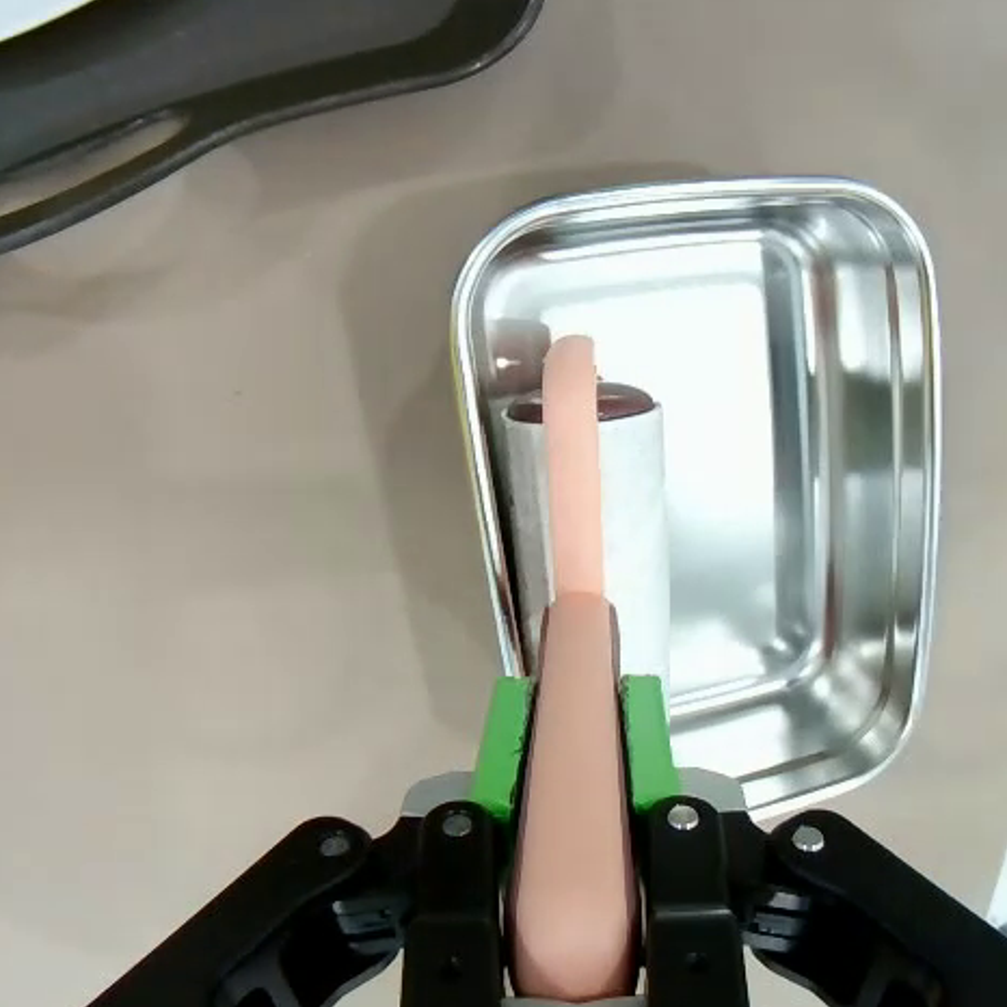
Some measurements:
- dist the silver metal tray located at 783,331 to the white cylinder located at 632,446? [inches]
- 3.4 inches
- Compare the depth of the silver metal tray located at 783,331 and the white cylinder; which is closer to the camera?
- the white cylinder
